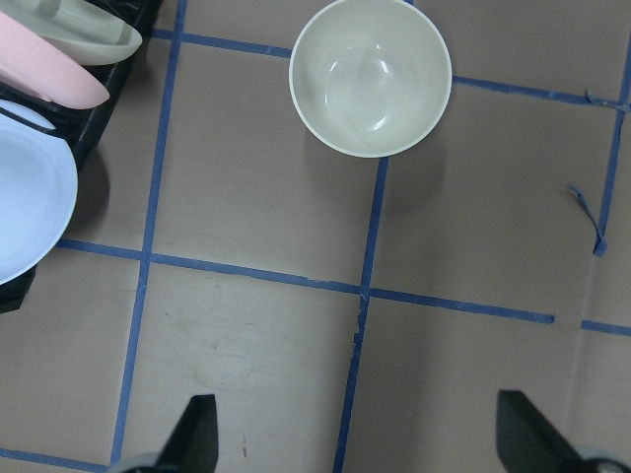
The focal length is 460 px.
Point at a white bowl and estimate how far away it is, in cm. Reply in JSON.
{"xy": [371, 64], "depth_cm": 48.0}
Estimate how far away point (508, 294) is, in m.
0.498
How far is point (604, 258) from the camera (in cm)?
49.6
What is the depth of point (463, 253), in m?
0.497
